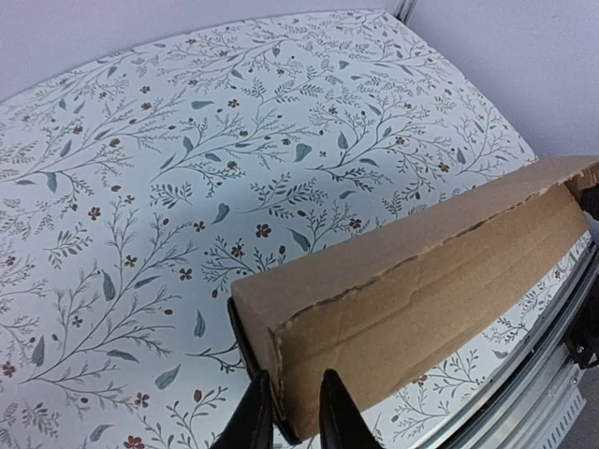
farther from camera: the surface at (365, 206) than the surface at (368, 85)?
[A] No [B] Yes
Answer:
A
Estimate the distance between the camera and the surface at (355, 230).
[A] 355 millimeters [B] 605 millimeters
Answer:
A
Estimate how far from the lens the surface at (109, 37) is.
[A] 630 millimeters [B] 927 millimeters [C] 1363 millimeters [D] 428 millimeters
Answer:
D
